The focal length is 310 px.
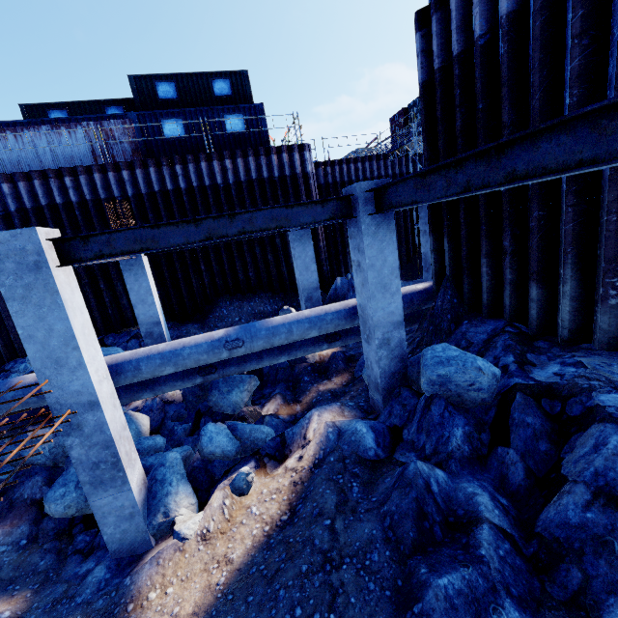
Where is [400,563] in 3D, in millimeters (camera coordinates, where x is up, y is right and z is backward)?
(-2583, 926, -3137)

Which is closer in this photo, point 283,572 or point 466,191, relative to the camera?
point 466,191

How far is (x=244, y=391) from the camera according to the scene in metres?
8.00

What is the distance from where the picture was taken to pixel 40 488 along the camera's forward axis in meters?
6.10

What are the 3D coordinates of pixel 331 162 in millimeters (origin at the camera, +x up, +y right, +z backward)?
(8677, 1346, -18328)

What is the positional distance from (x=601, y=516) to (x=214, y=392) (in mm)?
7022

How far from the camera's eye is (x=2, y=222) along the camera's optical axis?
37.4 ft

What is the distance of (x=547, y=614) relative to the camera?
2.51 metres

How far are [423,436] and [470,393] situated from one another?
3.08ft

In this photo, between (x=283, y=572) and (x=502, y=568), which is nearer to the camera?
(x=502, y=568)

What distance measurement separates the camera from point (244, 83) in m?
17.1

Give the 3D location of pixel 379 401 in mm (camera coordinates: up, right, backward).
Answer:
(-1787, 1357, -5988)

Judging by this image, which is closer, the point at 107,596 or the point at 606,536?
the point at 606,536

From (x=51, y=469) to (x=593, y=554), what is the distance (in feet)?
28.5

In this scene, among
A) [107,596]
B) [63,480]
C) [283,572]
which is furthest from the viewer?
[63,480]

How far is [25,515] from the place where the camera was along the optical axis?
19.2 feet

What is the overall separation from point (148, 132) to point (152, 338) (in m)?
10.6

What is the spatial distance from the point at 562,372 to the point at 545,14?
4722mm

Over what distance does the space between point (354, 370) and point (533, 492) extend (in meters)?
5.14

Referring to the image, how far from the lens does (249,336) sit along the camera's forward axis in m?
6.93

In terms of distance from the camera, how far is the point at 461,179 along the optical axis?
127 inches

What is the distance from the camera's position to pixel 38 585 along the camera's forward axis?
4.91 m

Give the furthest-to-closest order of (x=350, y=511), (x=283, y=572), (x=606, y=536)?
1. (x=350, y=511)
2. (x=283, y=572)
3. (x=606, y=536)
